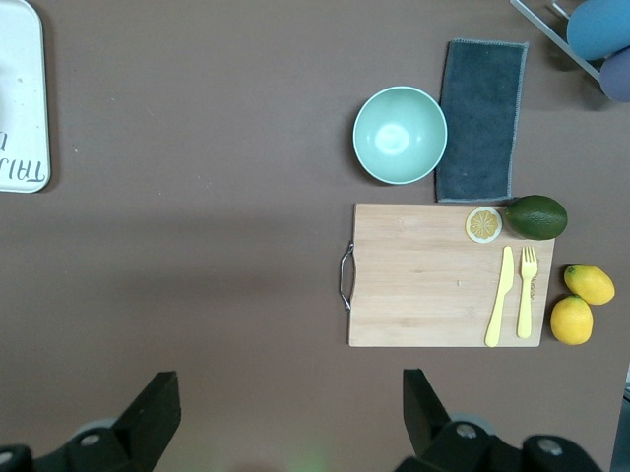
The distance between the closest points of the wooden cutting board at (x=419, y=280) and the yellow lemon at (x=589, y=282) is 20 mm.
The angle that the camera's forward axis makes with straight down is 10°.
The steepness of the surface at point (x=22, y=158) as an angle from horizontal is 0°.
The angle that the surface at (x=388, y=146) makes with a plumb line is 89°.
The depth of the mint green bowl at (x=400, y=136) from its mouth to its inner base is 39 mm.
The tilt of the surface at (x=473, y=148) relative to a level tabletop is 1°.
